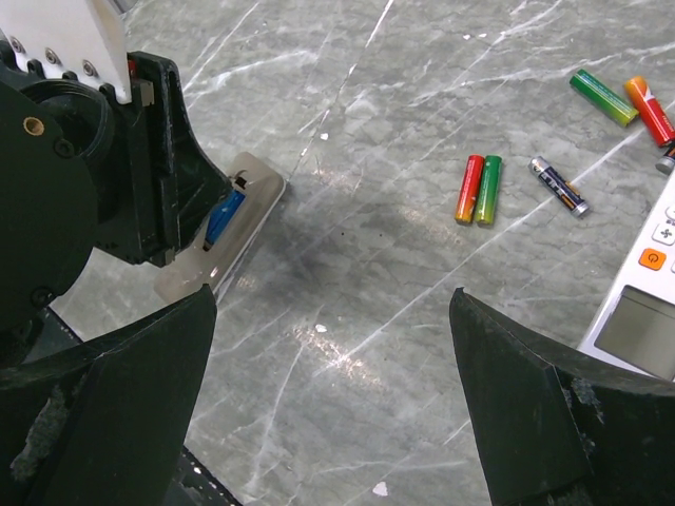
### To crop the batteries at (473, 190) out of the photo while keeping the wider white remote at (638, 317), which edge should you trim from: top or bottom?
top

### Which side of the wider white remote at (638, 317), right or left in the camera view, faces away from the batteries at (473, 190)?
right

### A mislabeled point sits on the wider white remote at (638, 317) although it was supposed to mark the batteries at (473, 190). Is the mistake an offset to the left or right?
right

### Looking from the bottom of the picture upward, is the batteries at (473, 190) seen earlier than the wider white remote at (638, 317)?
no

